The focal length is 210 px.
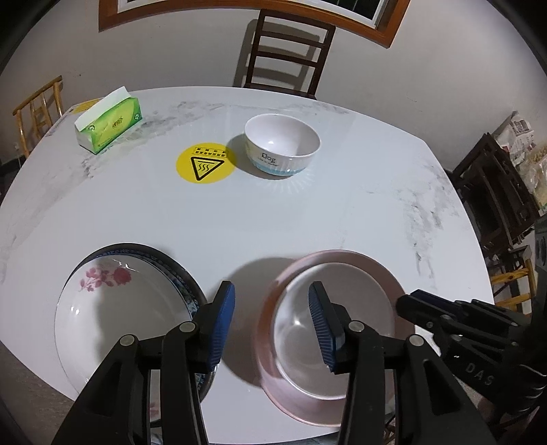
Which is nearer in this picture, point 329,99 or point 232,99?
point 232,99

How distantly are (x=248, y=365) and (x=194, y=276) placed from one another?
11.4 centimetres

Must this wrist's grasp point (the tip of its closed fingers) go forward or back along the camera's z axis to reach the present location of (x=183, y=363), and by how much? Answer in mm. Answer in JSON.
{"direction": "back", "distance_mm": 74}

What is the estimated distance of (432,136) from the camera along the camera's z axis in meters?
1.197

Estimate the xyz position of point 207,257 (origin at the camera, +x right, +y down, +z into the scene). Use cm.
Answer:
(-7.6, 2.9, 23.6)

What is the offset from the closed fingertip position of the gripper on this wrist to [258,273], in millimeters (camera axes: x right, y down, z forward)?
(-15, 12, 108)

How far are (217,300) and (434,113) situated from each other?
1.761 metres

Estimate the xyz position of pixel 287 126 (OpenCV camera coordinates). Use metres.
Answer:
(0.025, -0.177, 0.320)

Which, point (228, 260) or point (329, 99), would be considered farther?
point (329, 99)

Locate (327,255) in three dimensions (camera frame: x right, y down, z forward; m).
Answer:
(0.046, 0.019, 0.172)

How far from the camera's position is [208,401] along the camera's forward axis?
0.158 metres

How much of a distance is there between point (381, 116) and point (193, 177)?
1351 mm

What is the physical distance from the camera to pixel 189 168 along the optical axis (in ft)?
0.973

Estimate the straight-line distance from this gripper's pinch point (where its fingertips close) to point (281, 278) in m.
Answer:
0.026

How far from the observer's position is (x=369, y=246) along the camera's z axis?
0.946ft

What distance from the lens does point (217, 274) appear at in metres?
0.229

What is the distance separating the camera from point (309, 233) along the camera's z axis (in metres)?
0.279

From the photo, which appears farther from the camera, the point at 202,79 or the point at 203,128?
the point at 202,79

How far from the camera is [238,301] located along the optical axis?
0.218 metres

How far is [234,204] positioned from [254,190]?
3.9 centimetres

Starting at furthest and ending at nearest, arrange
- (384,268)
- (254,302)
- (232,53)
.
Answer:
(232,53), (254,302), (384,268)

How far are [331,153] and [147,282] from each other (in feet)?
1.232

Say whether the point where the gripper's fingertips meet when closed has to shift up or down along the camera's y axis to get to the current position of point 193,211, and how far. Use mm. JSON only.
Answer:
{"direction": "up", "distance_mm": 62}

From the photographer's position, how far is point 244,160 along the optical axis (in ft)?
1.066

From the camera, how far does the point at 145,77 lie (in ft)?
2.406

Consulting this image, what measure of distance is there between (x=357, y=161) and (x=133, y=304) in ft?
1.456

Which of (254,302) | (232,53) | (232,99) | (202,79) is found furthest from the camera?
(202,79)
